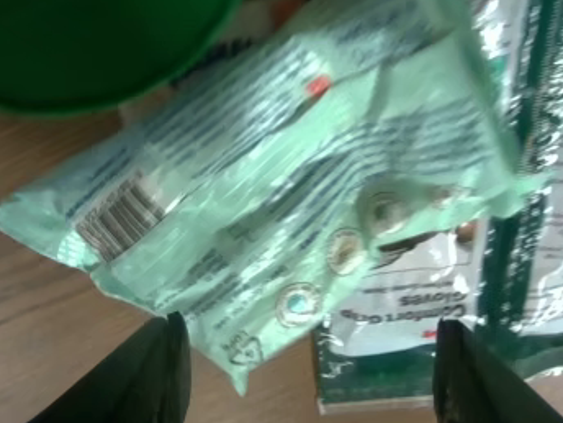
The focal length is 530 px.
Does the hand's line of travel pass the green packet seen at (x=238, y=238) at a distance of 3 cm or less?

yes

